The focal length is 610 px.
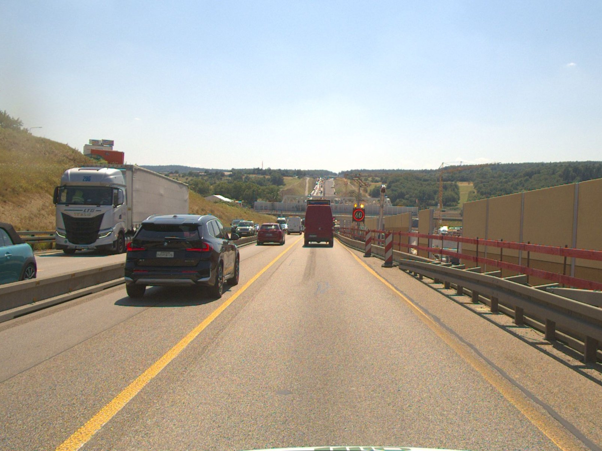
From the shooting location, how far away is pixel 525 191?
77.3 ft

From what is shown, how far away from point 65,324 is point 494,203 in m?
22.5

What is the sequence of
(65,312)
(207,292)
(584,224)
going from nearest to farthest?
(65,312) < (207,292) < (584,224)

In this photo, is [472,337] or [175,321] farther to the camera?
[175,321]

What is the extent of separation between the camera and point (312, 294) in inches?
513

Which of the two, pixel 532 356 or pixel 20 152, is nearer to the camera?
pixel 532 356

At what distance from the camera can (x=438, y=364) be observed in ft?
21.9

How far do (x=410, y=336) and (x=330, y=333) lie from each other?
1.08m

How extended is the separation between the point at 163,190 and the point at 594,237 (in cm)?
2471

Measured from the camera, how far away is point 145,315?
10.0 metres

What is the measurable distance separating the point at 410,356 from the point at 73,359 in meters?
3.75

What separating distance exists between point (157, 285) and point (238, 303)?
1.50 meters

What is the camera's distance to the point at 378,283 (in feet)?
50.4

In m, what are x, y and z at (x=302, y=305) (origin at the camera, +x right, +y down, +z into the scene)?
(0.03, 1.41, 11.23)

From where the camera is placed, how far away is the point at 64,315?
10065 mm

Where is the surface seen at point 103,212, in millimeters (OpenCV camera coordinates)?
(-8667, -556, 27200)

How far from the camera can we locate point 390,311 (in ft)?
34.8

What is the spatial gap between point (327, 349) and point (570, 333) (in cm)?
332

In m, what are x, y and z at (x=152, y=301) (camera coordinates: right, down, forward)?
(-2.80, 1.38, 11.66)

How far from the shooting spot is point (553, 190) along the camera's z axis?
2074 centimetres

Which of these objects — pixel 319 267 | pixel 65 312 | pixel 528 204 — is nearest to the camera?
pixel 65 312

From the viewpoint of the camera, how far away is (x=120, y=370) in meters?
6.30
